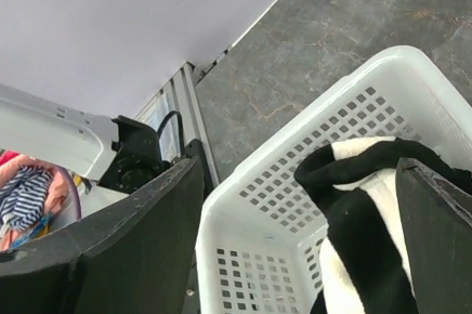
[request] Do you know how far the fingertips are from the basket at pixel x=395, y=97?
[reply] Approx. 266 mm
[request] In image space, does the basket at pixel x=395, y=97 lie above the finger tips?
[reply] Yes
